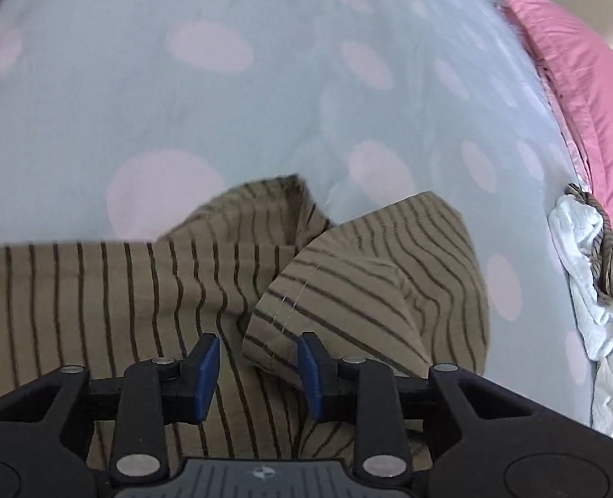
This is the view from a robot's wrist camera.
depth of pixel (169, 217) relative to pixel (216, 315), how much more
2.9 centimetres
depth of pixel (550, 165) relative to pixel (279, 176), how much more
34.3 centimetres
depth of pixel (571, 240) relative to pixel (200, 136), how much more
24.3 centimetres
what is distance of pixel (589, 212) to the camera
50.0 centimetres
